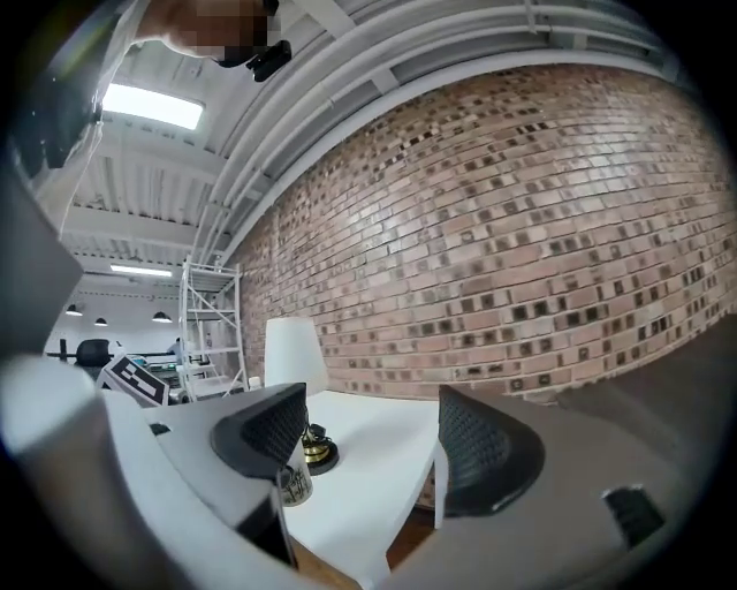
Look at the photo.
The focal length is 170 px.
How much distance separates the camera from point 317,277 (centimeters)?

99.3 cm from the camera.

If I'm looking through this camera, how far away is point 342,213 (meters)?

About 0.916 m.

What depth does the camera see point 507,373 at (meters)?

Maybe 0.475 m.

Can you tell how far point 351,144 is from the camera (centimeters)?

92.8 cm.

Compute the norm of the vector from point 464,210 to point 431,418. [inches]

My estimate is 29.9 in.

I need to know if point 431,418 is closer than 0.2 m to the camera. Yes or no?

No

